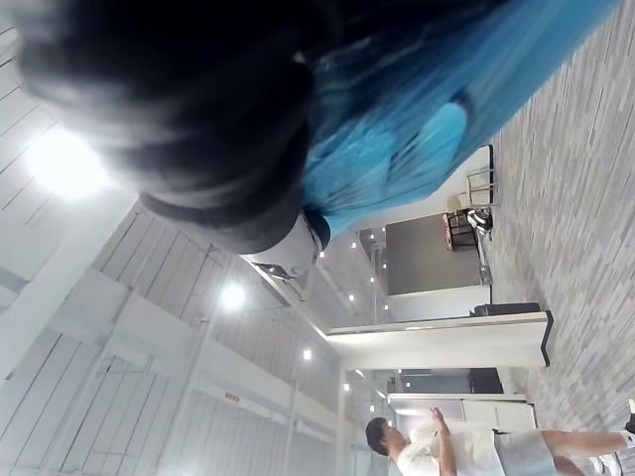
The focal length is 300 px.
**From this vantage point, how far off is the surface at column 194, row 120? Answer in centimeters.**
7.5

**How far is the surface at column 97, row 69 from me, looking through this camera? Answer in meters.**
0.061

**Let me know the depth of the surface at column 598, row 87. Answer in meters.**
1.318

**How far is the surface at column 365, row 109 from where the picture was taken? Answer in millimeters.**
168

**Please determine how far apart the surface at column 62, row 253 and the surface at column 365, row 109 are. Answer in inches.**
98.7

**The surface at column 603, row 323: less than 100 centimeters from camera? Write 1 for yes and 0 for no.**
0

